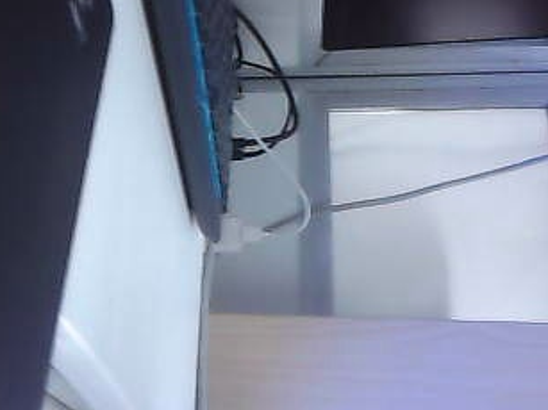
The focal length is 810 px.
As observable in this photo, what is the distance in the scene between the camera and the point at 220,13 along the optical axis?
42.6 centimetres

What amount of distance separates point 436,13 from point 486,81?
0.271 meters

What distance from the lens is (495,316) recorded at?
31.69 inches

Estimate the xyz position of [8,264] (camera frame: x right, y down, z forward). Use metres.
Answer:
(-0.045, 0.010, 0.135)

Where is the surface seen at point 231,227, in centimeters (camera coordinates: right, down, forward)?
(-3.8, 2.0, 71.5)

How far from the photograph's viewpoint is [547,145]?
2.892 feet

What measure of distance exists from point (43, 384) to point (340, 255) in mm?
681

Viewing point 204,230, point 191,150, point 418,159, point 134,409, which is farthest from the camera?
point 418,159

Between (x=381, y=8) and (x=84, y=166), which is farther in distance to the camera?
(x=381, y=8)

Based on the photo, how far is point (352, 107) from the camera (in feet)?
2.942

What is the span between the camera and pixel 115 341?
280 mm

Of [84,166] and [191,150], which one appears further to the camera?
[191,150]

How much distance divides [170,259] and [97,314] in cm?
15.3

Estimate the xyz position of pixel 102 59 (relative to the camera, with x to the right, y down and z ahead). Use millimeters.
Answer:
(-43, -36, 199)

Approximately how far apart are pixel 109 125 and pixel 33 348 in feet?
0.433

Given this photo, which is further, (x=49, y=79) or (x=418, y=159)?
(x=418, y=159)

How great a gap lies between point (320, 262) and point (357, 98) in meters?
0.193

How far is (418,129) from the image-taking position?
89.3 cm

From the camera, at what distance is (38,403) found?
0.498ft

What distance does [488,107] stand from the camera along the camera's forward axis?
35.20 inches

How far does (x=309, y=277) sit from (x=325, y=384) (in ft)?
0.589

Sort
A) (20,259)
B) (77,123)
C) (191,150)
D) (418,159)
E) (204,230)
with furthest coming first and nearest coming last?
(418,159) → (204,230) → (191,150) → (77,123) → (20,259)

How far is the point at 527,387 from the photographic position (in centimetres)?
65.1
